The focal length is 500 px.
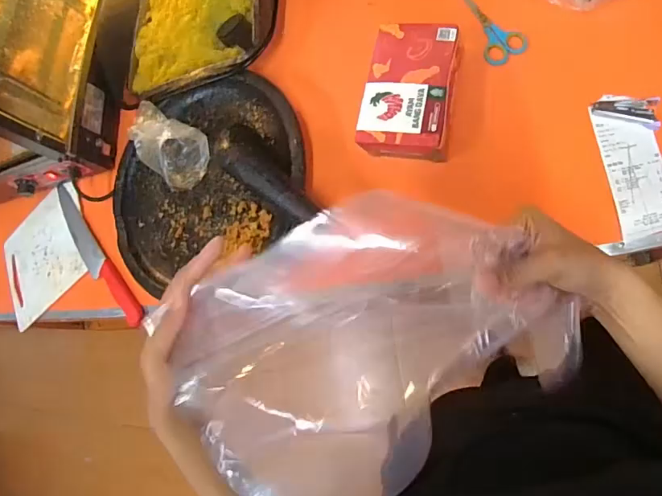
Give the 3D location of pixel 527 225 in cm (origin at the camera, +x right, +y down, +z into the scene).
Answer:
(14.5, -1.5, 34.8)

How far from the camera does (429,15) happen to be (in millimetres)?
654

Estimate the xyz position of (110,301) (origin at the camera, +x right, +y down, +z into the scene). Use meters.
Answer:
(-0.387, 0.099, 0.791)

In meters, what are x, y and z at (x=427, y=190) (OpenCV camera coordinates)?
(0.130, -0.077, 0.653)

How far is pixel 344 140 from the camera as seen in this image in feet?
2.27

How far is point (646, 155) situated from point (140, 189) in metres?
0.74

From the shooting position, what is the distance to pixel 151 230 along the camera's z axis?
0.74m

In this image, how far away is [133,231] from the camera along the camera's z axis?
75.8cm

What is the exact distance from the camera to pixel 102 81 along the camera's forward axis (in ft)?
2.60

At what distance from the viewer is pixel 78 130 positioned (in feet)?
2.52

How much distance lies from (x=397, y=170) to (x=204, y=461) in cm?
44.6

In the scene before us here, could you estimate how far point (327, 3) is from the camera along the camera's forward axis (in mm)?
755

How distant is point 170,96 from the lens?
2.469ft

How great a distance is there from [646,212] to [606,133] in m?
0.12

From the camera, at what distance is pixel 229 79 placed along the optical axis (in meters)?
0.71
